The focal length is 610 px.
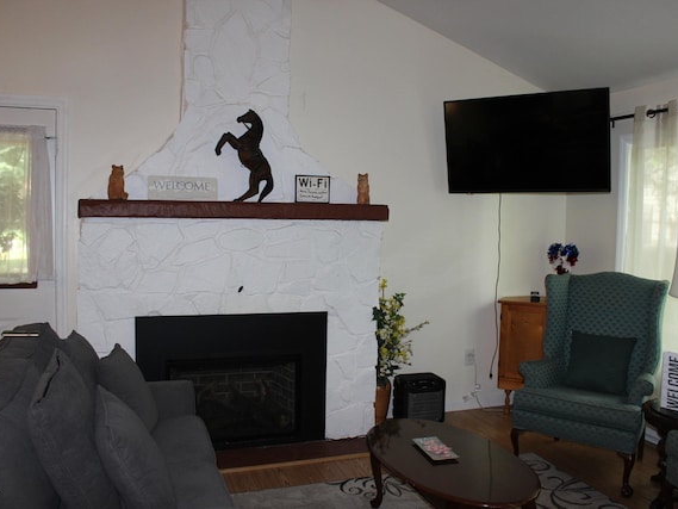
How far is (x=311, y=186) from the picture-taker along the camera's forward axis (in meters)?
3.89

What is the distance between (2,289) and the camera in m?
3.76

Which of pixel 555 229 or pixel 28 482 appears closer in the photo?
pixel 28 482

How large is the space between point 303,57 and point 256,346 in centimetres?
199

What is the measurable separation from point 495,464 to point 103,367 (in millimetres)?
1711

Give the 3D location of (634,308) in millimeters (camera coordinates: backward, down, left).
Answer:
(-3783, 338, -1861)

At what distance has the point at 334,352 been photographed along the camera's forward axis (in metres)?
3.92

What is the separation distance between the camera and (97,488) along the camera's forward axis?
176 cm

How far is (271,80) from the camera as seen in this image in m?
3.86

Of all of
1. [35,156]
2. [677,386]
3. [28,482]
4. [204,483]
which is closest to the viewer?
[28,482]

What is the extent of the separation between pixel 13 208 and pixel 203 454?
7.13ft

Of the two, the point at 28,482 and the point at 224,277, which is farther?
the point at 224,277

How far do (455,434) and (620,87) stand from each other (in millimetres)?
2840

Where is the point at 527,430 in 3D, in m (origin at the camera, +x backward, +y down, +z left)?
(-3.63, 1.06, -1.14)

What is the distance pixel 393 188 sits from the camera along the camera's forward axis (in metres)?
4.47

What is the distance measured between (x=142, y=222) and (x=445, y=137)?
2290 mm

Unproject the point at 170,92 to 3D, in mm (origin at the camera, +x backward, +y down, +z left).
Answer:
(-3935, -1049, 1087)

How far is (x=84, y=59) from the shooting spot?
3766mm

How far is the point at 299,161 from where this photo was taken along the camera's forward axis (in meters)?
3.94

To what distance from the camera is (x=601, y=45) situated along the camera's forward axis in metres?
3.81

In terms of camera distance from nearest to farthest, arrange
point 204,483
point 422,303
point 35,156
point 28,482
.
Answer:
point 28,482 → point 204,483 → point 35,156 → point 422,303

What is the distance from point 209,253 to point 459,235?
6.53 ft

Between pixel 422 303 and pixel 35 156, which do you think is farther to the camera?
pixel 422 303
